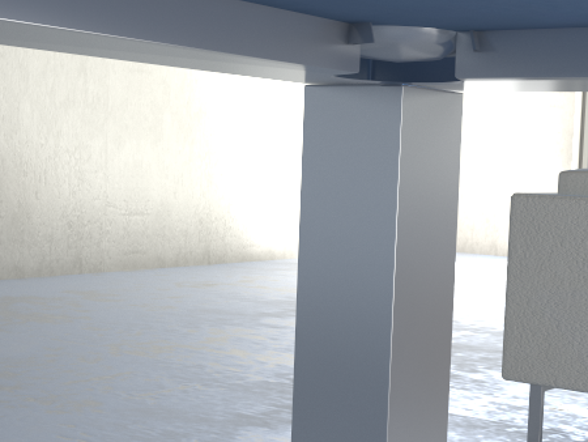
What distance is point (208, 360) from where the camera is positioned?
146 inches

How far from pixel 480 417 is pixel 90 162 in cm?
364

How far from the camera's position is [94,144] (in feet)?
20.3

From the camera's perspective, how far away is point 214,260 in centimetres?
699

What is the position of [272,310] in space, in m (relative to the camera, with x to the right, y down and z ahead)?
(-0.09, 0.38, 4.97)

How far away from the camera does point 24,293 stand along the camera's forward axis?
17.2 feet

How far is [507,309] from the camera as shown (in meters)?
2.68

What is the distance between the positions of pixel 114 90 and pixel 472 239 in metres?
3.37

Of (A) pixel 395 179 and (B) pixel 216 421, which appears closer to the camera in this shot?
(A) pixel 395 179

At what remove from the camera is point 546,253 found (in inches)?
103

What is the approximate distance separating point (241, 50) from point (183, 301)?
14.6 feet

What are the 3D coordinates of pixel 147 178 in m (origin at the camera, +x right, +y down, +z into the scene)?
(-0.82, -0.24, 6.50)

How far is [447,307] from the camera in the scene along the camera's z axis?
1036 mm

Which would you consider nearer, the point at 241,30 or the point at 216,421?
the point at 241,30

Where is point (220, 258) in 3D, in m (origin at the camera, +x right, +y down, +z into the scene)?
(-0.44, 0.23, 7.03)

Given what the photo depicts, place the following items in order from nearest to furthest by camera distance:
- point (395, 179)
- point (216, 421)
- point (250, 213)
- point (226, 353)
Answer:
point (395, 179) < point (216, 421) < point (226, 353) < point (250, 213)

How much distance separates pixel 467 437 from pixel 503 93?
19.5 feet

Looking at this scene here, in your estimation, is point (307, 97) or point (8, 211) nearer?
point (307, 97)

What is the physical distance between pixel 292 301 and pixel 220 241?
1777 millimetres

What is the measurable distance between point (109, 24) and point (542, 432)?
2.37 metres

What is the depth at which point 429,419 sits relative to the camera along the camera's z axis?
1.02 meters

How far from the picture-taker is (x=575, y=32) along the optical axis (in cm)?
82

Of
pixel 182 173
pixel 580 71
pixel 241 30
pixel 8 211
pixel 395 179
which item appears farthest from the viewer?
pixel 182 173
